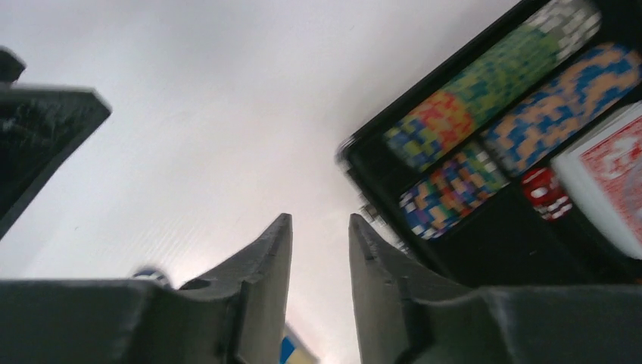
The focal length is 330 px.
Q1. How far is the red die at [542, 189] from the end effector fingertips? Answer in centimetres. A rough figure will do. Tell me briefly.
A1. The separation between the fingertips and the red die at [542, 189] measures 17cm.

